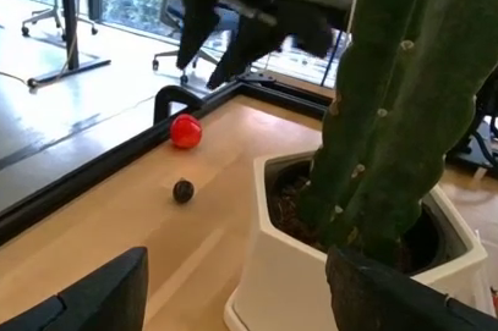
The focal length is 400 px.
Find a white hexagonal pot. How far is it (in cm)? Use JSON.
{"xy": [279, 320], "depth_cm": 25.2}
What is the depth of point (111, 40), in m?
3.114
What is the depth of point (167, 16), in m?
2.684
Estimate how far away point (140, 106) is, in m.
2.285
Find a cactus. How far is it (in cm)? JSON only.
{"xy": [434, 18], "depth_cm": 16.6}
